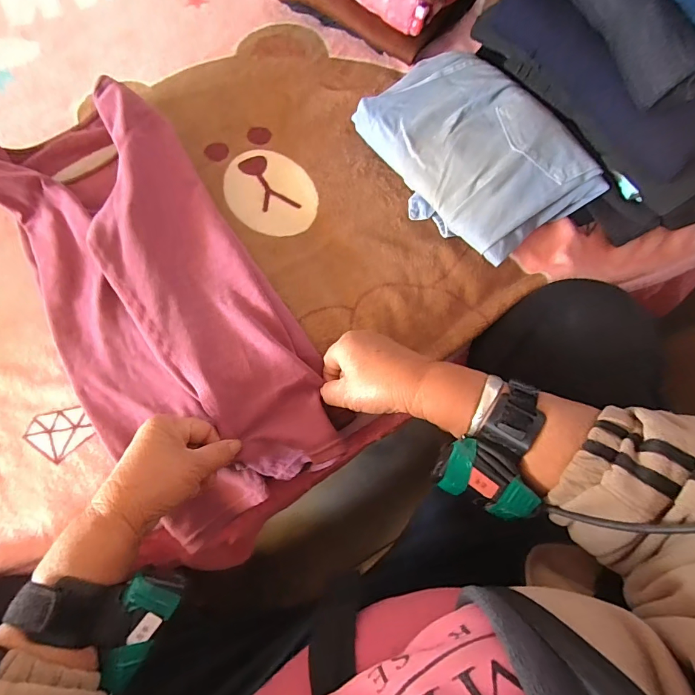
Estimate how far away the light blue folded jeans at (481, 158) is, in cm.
45.9
